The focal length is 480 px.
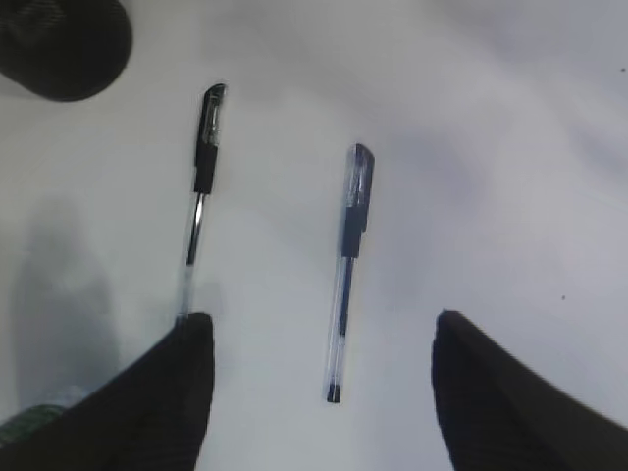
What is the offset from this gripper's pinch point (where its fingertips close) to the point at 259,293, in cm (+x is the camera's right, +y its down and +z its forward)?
(-3.5, 1.3, 16.8)

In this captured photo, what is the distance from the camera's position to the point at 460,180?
293mm

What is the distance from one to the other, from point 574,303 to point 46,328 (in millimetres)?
312

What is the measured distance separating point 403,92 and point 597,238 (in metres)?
0.144

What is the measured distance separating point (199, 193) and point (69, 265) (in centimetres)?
8.9

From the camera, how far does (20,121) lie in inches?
11.84

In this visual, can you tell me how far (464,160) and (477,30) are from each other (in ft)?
0.268

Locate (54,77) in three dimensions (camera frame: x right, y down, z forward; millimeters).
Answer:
(-144, -79, 270)

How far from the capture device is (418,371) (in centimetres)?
28.3

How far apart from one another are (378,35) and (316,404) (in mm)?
226

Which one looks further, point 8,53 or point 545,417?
point 8,53

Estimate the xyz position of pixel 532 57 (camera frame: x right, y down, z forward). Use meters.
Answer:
(0.133, -0.099, 0.298)

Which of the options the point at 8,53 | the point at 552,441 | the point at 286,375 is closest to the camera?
the point at 552,441

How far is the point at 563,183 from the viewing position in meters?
0.291

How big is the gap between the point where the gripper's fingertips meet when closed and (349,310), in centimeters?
16.9

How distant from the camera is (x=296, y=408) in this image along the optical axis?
283 mm

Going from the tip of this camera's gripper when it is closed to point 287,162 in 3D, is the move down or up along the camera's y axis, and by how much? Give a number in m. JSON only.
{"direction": "up", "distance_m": 0.067}

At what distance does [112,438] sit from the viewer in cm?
6.9

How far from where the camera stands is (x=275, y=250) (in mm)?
291

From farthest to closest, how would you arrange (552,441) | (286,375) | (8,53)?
(286,375) > (8,53) > (552,441)

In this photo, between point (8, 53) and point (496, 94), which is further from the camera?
point (496, 94)

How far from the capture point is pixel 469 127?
11.63 inches

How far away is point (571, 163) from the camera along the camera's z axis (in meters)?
0.292

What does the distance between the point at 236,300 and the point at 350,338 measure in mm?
71

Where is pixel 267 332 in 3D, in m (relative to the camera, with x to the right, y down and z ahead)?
(-0.028, 0.067, 0.287)

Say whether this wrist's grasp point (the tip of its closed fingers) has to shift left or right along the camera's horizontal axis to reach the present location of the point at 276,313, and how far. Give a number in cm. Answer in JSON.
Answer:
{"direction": "left", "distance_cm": 2.5}

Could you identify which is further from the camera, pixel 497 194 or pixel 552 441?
pixel 497 194
